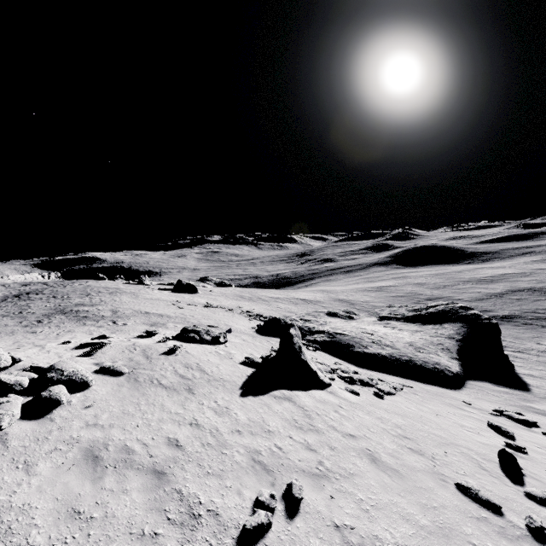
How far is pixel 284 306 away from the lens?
52.7m

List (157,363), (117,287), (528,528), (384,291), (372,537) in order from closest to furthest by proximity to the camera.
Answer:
1. (372,537)
2. (528,528)
3. (157,363)
4. (117,287)
5. (384,291)

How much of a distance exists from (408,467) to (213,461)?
20.9 ft

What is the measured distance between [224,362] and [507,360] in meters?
33.1

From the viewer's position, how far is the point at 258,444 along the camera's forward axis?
8.77 m

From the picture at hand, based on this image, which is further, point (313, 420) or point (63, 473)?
point (313, 420)

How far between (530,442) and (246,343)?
1678 cm

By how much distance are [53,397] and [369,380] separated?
16.1m

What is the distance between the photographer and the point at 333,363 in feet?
71.1

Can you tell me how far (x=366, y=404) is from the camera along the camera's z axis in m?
13.7

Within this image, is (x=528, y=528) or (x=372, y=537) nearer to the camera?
(x=372, y=537)

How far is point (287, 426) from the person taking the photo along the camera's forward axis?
10008mm

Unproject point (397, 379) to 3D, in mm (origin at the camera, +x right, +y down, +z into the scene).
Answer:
(9621, 8176, 21016)

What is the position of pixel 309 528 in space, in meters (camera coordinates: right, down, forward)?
(0.84, 5.89, 6.29)

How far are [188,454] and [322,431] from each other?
16.1 feet

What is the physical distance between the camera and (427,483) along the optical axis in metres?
8.48

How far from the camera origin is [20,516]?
524cm

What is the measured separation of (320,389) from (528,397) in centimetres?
1799

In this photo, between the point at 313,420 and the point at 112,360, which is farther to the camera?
the point at 112,360

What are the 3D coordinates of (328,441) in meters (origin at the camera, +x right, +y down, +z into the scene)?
(1.96, 5.92, 9.59)

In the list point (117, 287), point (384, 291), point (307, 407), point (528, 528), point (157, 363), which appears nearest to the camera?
point (528, 528)

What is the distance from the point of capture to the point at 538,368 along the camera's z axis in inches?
1097

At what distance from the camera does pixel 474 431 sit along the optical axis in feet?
43.4
